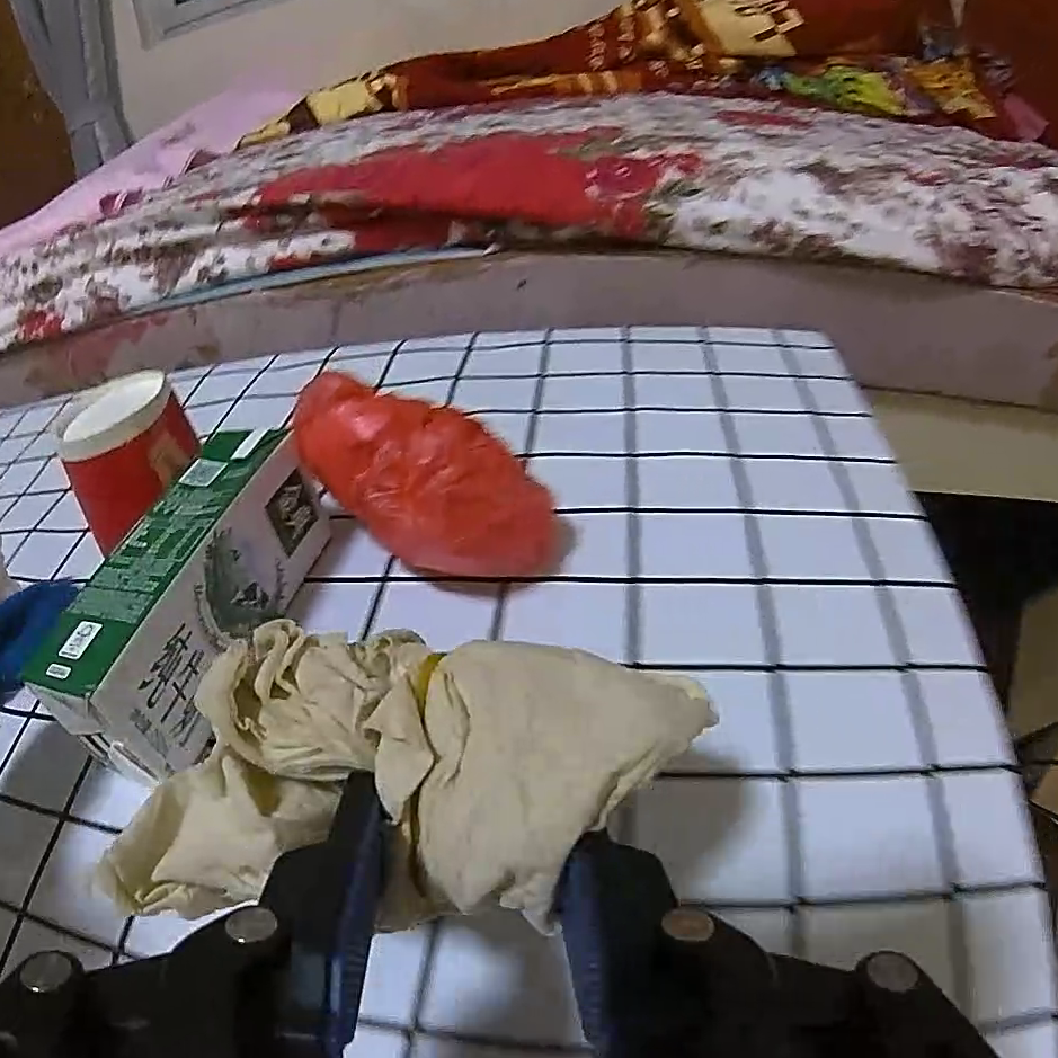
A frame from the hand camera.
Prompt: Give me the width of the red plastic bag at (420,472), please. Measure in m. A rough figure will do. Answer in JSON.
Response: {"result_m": 0.05}

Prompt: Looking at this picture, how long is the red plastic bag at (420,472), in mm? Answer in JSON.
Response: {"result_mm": 105}

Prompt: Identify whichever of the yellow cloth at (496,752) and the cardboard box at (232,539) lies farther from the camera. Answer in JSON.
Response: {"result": "cardboard box"}

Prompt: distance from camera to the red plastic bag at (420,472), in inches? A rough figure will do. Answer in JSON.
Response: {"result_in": 9}

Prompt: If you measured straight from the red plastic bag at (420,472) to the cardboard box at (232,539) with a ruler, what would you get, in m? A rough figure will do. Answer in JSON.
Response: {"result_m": 0.07}

